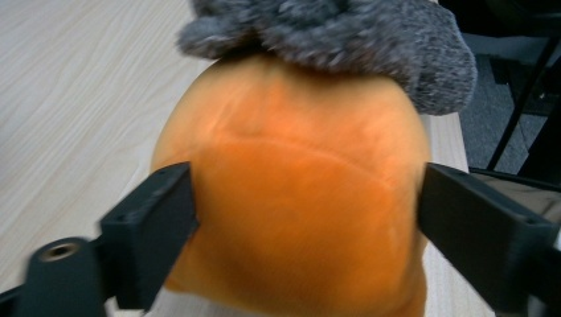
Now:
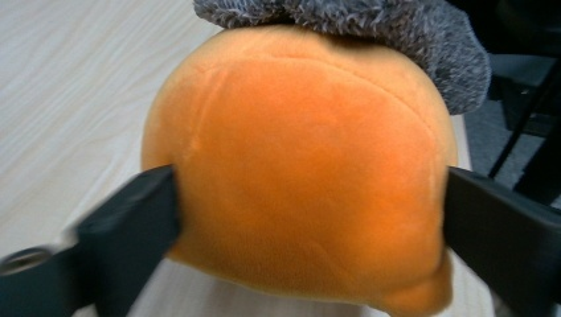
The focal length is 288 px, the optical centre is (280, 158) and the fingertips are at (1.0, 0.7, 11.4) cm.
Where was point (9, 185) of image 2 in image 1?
[54, 192]
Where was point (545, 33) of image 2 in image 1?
[533, 20]
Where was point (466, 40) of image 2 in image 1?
[452, 41]
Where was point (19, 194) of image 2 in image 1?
[63, 199]
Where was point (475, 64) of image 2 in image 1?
[461, 65]
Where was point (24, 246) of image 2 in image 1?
[62, 237]
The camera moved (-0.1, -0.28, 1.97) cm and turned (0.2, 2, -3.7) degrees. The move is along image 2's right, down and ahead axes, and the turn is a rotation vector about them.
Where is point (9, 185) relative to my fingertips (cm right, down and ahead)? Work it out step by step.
Match in image 1: (54, 192)
Lens distortion: small
Without the rotation = (54, 192) rotated by (-0.2, -2, 3.7) degrees = (35, 179)
Shift in x = 35 - 9 = 26 px
Pixels from centre = 35 - 280 = -245 px
Depth = (focal length · move right - pixels from centre · move ahead) / shift = (288 · (-0.1) - (-245) · 1.97) / 26 = (-28.8 - (-482.65)) / 26 = 453.85 / 26 = 17.5 cm
Right of the camera = (x - centre x) · depth / focal length = (9 - 280) · 17.5 / 288 = -16.5 cm
Down from the camera = (y - centre y) · depth / focal length = (185 - 158) · 17.5 / 288 = 1.6 cm
Offset = (right, down, depth) - fingertips = (-16.5, 1.6, 17.5) - (1.0, 0.7, 11.4) = (-17.5, 0.9, 6.1) cm
Between the fingers? no
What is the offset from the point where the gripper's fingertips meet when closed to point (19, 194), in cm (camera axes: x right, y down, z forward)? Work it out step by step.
Match in image 1: (63, 199)
Lens distortion: small
Without the rotation = (63, 199) rotated by (-0.2, -2, 3.7) degrees = (44, 186)
Shift in x = 44 - 19 = 25 px
Pixels from centre = 44 - 280 = -236 px
Depth = (focal length · move right - pixels from centre · move ahead) / shift = (288 · (-0.1) - (-236) · 1.97) / 25 = (-28.8 - (-464.92)) / 25 = 436.12 / 25 = 17.4 cm
Right of the camera ≈ -16.0 cm
Down from the camera ≈ 2.2 cm
Offset = (right, down, depth) - fingertips = (-16.0, 2.2, 17.4) - (1.0, 0.7, 11.4) = (-17.0, 1.5, 6.0) cm
Between the fingers? no
